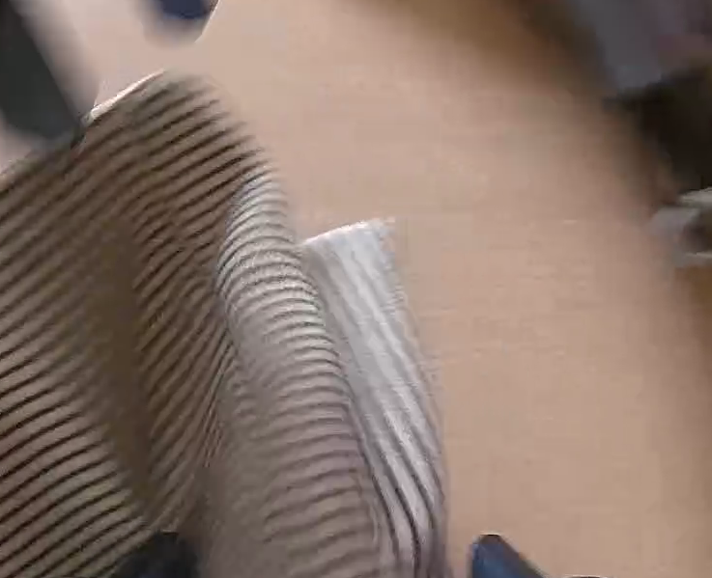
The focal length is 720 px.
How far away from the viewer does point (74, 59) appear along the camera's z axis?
0.786 ft

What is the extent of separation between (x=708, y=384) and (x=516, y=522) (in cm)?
14.8

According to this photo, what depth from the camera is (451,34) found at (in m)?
0.33

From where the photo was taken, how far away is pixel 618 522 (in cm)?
27.3

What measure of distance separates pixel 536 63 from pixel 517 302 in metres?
0.14

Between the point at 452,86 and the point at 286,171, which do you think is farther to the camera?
the point at 452,86

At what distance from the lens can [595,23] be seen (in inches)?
8.91

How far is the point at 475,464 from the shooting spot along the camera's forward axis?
0.25 meters

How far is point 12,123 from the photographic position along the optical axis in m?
0.11

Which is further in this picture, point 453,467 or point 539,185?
point 539,185

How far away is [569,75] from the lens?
365 mm

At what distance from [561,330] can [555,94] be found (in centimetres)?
13.3

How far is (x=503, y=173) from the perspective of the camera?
0.31 m

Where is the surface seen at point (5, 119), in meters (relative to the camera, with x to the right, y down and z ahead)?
(-0.058, -0.030, 0.108)

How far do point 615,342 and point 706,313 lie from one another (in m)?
0.08

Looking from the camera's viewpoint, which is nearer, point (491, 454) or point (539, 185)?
point (491, 454)

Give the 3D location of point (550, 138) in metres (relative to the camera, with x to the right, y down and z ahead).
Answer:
(0.094, -0.075, 0.337)

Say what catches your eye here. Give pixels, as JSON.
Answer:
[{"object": "striped garment", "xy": [48, 383]}]
